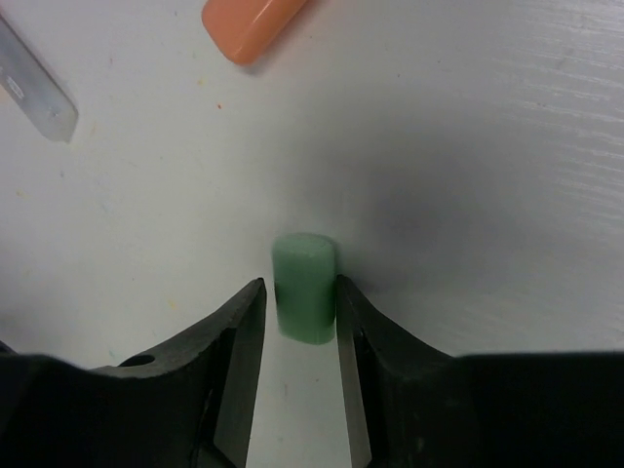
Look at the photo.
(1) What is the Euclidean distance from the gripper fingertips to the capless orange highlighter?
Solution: 9.2 cm.
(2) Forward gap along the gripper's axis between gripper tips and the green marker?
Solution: 0.6 cm.
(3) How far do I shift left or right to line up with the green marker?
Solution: 0.2 cm to the right.
